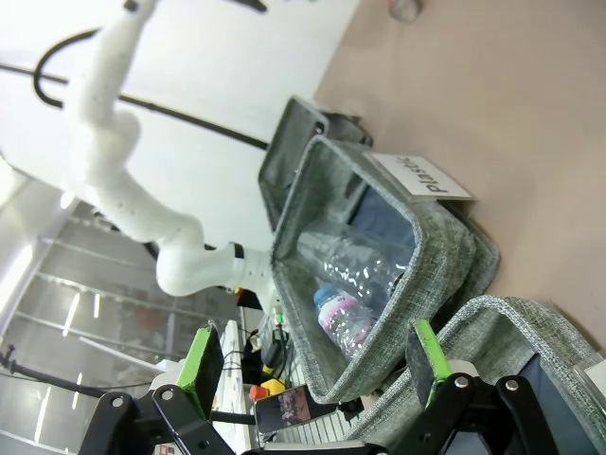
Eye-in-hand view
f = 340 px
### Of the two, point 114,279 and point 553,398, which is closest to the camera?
Point 553,398 is in front.

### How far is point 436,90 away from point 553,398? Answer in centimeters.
About 39.1 cm, straight-line.

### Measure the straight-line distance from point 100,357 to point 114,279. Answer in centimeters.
Roughly 94.2 cm in a straight line.

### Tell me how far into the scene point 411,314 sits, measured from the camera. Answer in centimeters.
It's roughly 26.9 cm from the lens.

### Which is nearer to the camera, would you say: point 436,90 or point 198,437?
Point 198,437, I think.

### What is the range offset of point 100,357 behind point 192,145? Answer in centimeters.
Estimated 151.8 cm.

